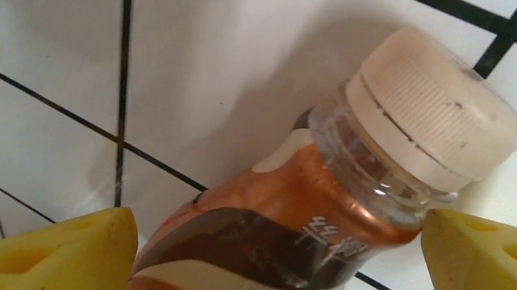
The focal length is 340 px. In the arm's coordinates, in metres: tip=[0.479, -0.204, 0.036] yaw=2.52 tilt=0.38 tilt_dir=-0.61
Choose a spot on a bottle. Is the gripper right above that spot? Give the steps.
Bottle: pixel (416, 128)
Spot straight below the gripper: (278, 225)
Offset right in the picture ≈ 0.029 m
Offset up in the picture ≈ 0.043 m
Picture right, in the arm's axes = (cos(yaw), sin(yaw)) = (cos(2.52), sin(2.52)) = (-0.813, 0.582)
Picture up, in the arm's axes = (-sin(yaw), cos(yaw)) = (-0.582, -0.813)
Move = offset right × picture right + offset up × picture up = 0.029 × (-0.813, 0.582) + 0.043 × (-0.582, -0.813) = (-0.049, -0.018) m
Target = tip + move = (0.479, -0.204) + (-0.049, -0.018) = (0.430, -0.222) m
Length of the move = √((-0.049)² + (-0.018)²) = 0.052 m
Lined up (within 0.02 m)? 0.052 ≥ 0.02, so no
